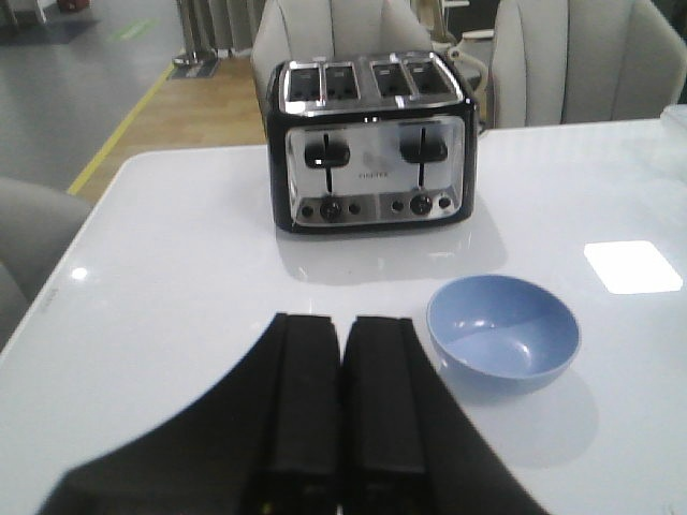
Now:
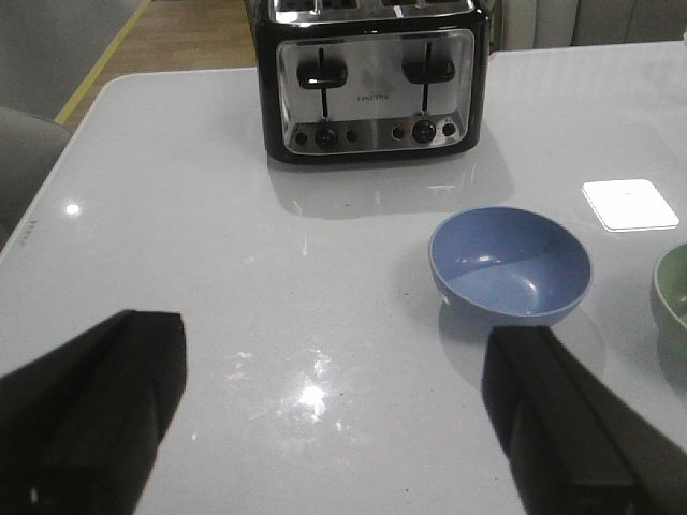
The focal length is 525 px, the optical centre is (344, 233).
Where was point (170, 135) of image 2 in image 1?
[184, 208]
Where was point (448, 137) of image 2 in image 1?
[443, 210]
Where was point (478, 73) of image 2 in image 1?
[469, 152]
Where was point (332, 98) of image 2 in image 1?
[335, 176]
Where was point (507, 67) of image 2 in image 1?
[499, 142]
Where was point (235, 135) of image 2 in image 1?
[246, 207]
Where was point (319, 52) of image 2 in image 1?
[324, 137]
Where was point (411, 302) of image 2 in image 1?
hidden
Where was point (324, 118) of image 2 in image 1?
[329, 193]
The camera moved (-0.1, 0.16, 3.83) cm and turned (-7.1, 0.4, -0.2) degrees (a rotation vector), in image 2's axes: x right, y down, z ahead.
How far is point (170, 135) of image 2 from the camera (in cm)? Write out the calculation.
In image 1: (184, 208)
Lens distortion: small
Corrected for the turn = (184, 208) rotated by (7.1, -0.4, 0.2) degrees = (178, 141)
Shift in x = 178 - 170 = 8 px, too small to triangulate
Estimated depth: about 73.7 cm
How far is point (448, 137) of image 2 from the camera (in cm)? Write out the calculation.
In image 1: (443, 210)
Lens distortion: small
Corrected for the turn = (443, 210) rotated by (7.1, -0.4, 0.2) degrees = (441, 145)
Shift in y = 145 - 137 = 8 px, too small to triangulate
Estimated depth: about 63.1 cm
